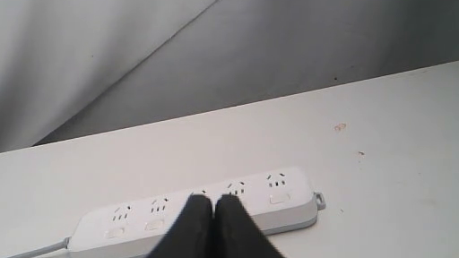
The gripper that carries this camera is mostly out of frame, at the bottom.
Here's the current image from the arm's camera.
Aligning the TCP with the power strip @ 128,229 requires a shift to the left.
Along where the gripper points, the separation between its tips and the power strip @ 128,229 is 27 centimeters.
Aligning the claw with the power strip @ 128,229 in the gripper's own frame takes 8 centimeters left and 17 centimeters down.
